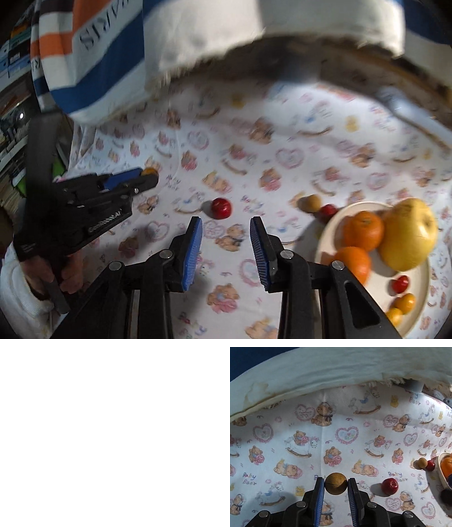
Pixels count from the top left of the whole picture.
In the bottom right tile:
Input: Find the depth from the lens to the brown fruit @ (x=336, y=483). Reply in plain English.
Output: The brown fruit @ (x=336, y=483) lies at roughly 11.3 centimetres from the camera.
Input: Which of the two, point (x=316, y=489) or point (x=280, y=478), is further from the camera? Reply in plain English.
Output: Of point (x=316, y=489) and point (x=280, y=478), the one farther from the camera is point (x=280, y=478).
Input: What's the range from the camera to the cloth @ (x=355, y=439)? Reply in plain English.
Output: The cloth @ (x=355, y=439) appears at a camera distance of 20.0 centimetres.
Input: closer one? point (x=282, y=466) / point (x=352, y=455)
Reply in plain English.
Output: Point (x=282, y=466) and point (x=352, y=455) differ in depth, and the closer of them is point (x=282, y=466).
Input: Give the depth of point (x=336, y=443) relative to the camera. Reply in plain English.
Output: From the look of it, point (x=336, y=443) is 19.7 centimetres from the camera.
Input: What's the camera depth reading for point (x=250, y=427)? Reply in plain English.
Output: The range from the camera to point (x=250, y=427) is 15.3 centimetres.
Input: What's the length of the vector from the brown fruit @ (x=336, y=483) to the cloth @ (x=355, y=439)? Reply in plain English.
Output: The distance from the brown fruit @ (x=336, y=483) to the cloth @ (x=355, y=439) is 10.0 centimetres.
